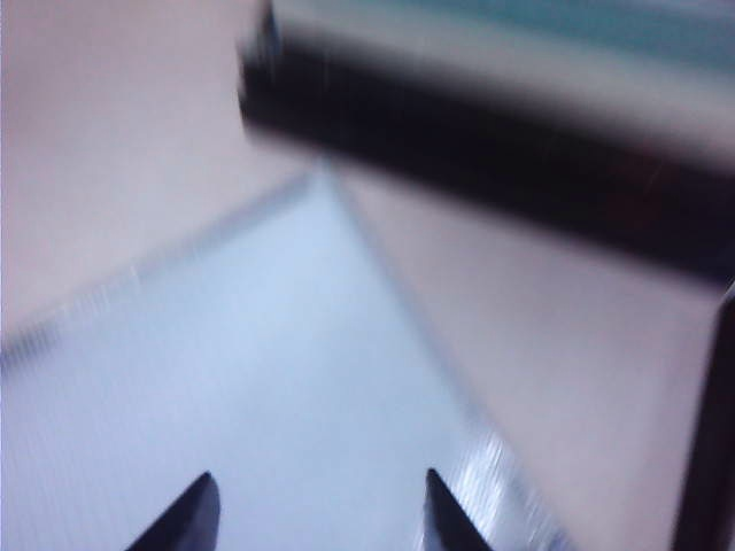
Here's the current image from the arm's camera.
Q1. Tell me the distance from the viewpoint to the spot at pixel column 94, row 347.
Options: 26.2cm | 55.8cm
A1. 26.2cm

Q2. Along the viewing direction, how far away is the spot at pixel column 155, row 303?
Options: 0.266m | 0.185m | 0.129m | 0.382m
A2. 0.266m

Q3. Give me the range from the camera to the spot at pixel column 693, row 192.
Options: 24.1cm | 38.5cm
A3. 24.1cm

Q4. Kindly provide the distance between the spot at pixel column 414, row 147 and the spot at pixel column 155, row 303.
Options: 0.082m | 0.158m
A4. 0.158m

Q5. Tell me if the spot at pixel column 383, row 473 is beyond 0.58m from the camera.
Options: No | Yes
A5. No

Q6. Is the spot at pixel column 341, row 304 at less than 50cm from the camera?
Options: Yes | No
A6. Yes

